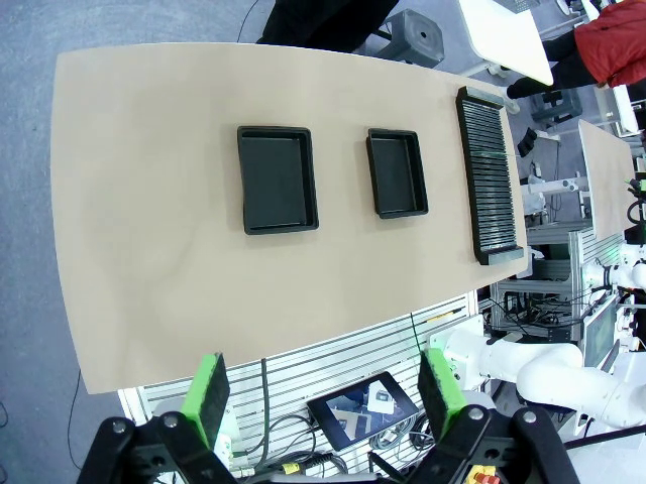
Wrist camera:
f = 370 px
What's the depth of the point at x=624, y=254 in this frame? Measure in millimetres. I'd say 1956 mm.
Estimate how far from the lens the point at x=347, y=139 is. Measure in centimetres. It's roughly 72.8 cm from the lens.
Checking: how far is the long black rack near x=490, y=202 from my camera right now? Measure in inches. 35.9 in from the camera.
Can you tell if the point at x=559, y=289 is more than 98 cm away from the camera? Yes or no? yes
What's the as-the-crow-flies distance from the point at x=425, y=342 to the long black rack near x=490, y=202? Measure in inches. Straight line: 17.1 in.
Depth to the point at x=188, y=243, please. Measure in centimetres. The point at x=188, y=243 sits about 57.7 cm away.
